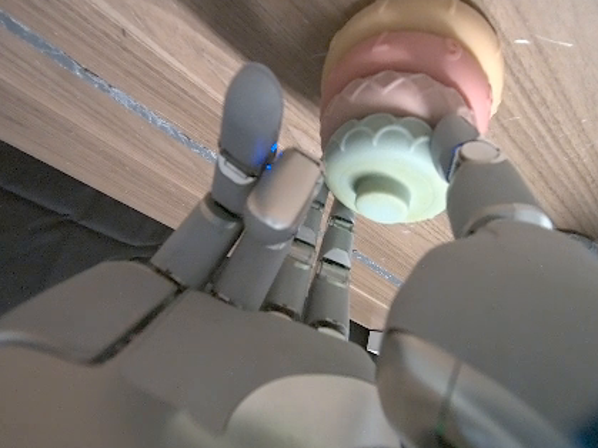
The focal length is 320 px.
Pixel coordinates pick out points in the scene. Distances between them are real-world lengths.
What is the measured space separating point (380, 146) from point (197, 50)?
0.474 ft

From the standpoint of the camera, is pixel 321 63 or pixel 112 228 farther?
pixel 112 228

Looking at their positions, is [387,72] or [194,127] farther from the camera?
[194,127]

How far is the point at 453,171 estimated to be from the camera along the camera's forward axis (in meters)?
0.10

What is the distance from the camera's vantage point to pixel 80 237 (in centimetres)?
44.6

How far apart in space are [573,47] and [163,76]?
0.775 feet

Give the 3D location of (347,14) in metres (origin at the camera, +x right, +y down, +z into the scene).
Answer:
(0.024, -0.093, 0.157)

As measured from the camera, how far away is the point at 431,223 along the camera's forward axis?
0.945 feet

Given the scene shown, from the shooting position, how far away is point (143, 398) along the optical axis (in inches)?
2.08

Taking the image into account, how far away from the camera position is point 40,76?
0.901ft

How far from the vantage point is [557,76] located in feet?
0.50

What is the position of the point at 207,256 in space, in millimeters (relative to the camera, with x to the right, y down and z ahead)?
(-26, 9, 92)

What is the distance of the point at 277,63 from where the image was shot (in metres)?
0.19

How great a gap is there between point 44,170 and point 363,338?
66.6cm

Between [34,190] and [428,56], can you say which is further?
[34,190]

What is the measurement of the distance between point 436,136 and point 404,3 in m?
0.06

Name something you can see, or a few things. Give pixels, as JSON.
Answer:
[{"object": "pink ring", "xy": [377, 79]}, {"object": "yellow ring", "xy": [463, 32]}, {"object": "green ring", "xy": [381, 169]}]

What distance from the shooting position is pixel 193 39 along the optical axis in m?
0.20
